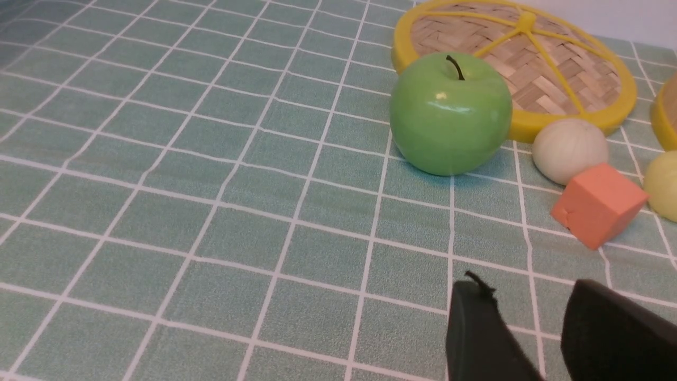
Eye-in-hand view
[request] Would a ruler show the orange cube as wider than 9 centimetres?
A: Yes B: No
[reply] B
[request] What's the range from the camera to the off-white bun?
A: 32 centimetres B: 63 centimetres C: 17 centimetres D: 9 centimetres
[reply] A
[request] How far away from the viewer does the orange cube sit?
A: 55 centimetres B: 29 centimetres
[reply] B
